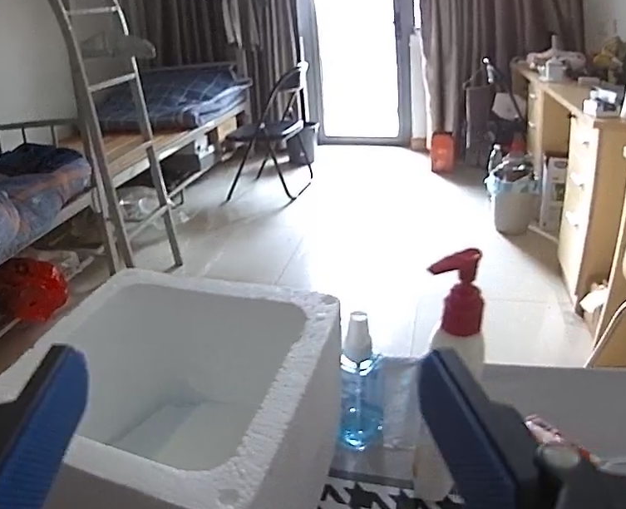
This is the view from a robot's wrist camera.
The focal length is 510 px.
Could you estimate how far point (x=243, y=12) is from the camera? 327.4 centimetres
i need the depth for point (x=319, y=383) 28.1 centimetres
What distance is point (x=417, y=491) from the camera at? 35.7 centimetres
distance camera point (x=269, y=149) 319.8 centimetres
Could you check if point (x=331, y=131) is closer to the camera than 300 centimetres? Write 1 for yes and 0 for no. 0
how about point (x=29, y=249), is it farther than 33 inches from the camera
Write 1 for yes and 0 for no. 1
